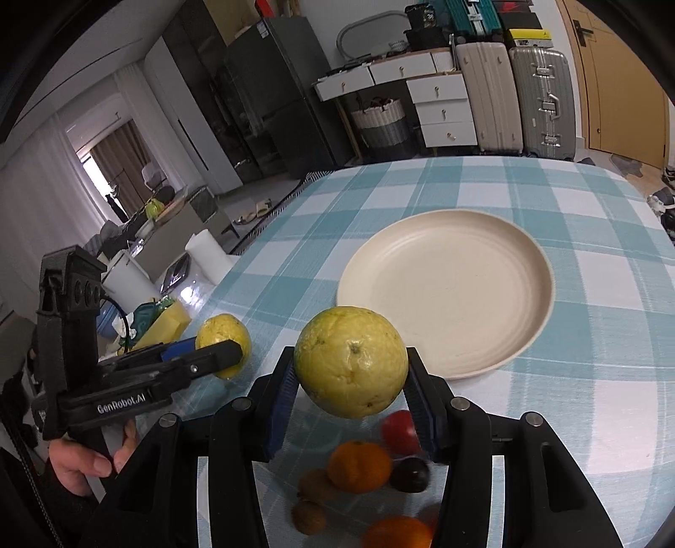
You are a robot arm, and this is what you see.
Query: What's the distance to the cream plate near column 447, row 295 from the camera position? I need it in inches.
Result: Somewhere near 8.8 inches.
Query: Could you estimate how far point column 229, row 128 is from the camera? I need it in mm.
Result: Close to 2015 millimeters.
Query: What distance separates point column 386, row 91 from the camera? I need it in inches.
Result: Around 57.7 inches.
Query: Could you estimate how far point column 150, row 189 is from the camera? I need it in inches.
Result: About 116.9 inches from the camera.
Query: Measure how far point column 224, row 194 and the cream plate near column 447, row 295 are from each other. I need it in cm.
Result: Roughly 338.3 centimeters.
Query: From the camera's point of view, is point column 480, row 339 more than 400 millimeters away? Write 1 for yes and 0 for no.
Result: 0
